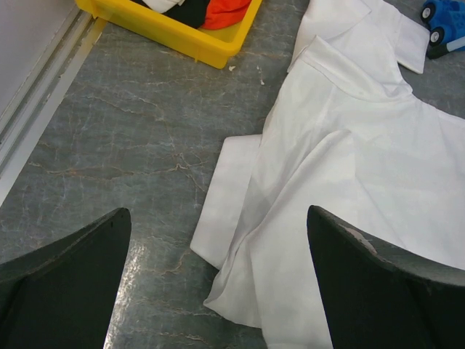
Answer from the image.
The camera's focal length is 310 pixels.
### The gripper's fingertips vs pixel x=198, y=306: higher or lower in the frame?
Higher.

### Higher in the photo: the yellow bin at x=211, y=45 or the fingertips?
The yellow bin at x=211, y=45.

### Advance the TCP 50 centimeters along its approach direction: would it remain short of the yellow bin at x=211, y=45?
No.

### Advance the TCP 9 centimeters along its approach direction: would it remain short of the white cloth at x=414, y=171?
Yes.

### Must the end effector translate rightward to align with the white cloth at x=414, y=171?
Yes.

